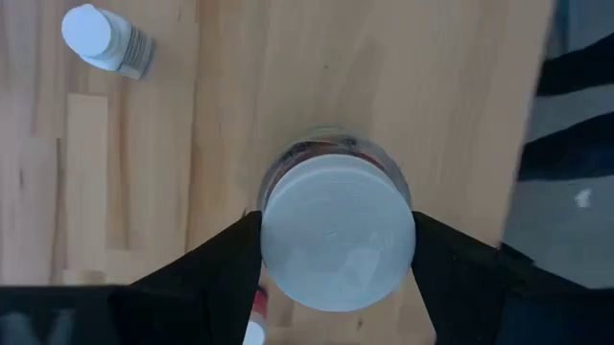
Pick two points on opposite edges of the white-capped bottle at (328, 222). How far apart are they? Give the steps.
True size ≈ 4.6 cm
Opposite edges: (261, 228), (413, 215)
Size in pixels = √((413 − 261)² + (228 − 215)²) = 153 px
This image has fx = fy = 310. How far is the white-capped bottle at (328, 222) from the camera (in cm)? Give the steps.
Depth = focal length × true size ÷ size in pixels = 310 × 4.6 ÷ 153 = 9.3 cm
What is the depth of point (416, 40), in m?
0.217
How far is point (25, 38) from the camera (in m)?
0.326
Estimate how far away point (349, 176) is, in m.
0.090
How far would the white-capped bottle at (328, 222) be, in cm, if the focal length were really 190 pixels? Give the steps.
Depth = focal length × true size ÷ size in pixels = 190 × 4.6 ÷ 153 = 5.7 cm
